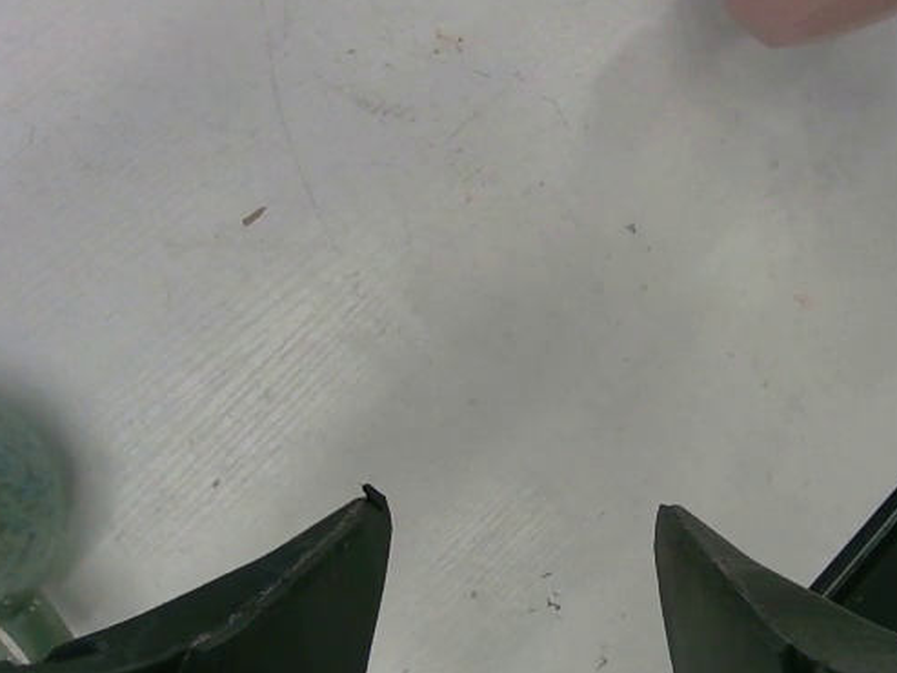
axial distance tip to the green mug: 2.6 inches.
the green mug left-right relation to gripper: Left.
